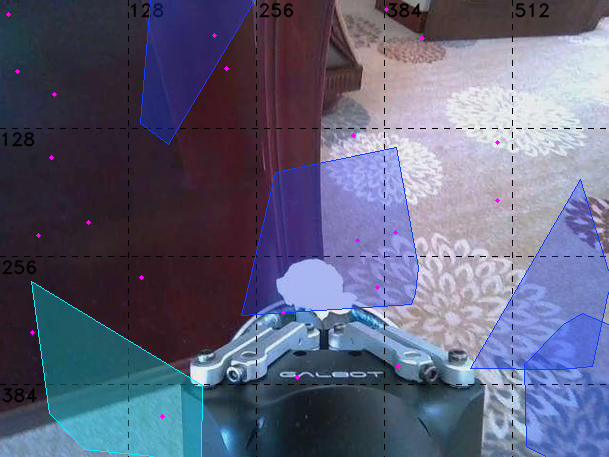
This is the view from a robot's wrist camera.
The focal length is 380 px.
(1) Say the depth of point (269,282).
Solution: about 27.3 inches
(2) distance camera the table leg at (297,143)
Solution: about 17.8 inches
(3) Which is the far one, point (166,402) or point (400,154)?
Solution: point (400,154)
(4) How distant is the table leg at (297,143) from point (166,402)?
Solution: about 18.4 inches
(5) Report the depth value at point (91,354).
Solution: about 23.3 inches
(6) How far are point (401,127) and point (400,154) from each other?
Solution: about 5.9 inches
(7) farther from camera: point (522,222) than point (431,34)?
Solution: no
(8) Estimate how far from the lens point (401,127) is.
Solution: about 47.3 inches
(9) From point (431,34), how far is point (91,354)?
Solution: about 71.5 inches
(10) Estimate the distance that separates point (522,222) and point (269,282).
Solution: about 25.5 inches
